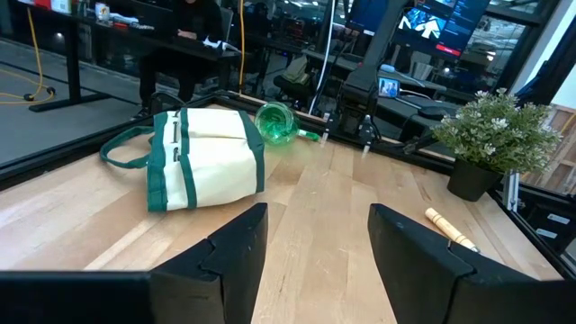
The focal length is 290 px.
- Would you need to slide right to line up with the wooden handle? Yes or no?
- yes
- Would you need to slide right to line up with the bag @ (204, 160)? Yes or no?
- no
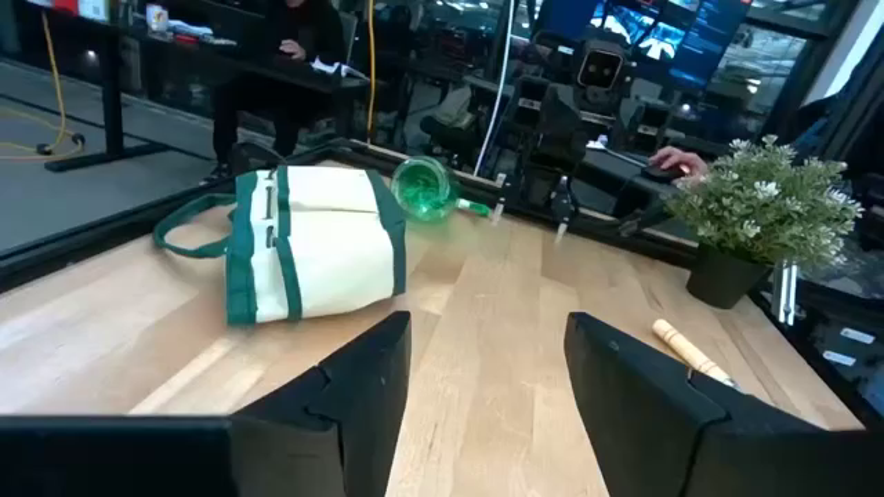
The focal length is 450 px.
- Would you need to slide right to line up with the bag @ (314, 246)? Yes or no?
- no
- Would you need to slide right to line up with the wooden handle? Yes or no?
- yes
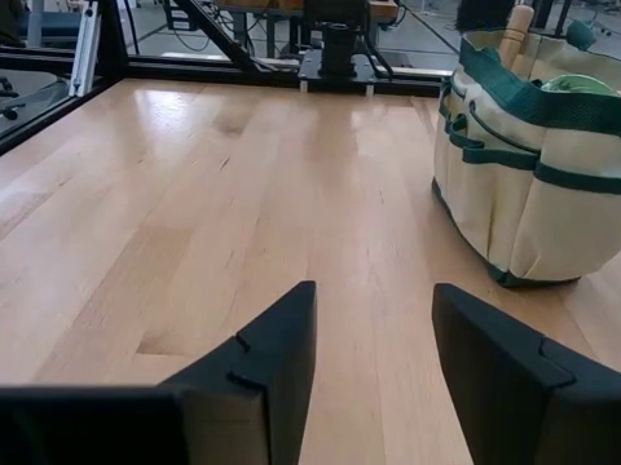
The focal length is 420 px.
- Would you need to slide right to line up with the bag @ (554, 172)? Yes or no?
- yes
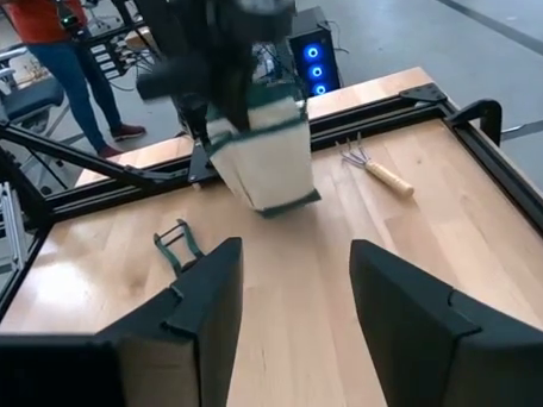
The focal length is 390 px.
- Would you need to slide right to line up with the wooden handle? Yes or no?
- yes
